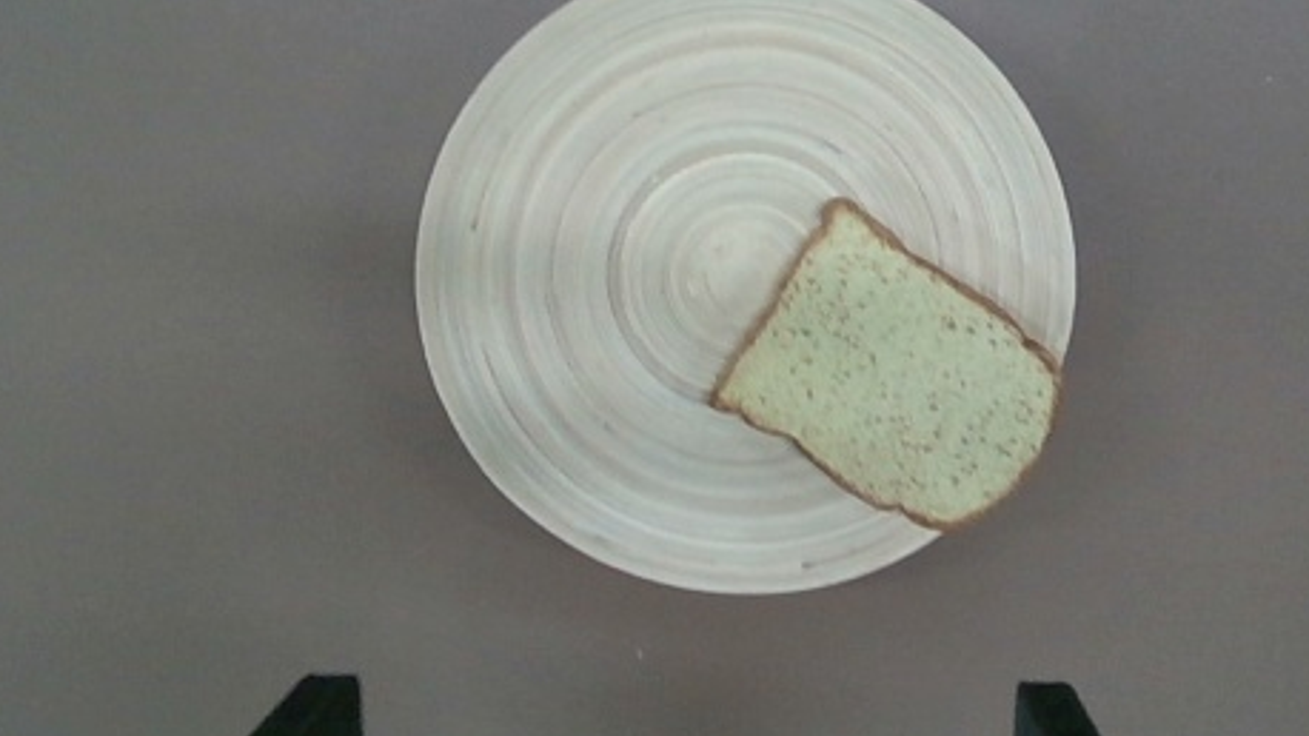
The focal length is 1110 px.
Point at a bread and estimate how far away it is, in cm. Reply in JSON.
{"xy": [885, 369], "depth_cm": 51.0}
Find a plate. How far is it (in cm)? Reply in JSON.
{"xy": [588, 300], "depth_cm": 52.8}
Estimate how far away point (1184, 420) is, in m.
0.57
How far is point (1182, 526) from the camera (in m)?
0.58
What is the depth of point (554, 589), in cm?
57.6
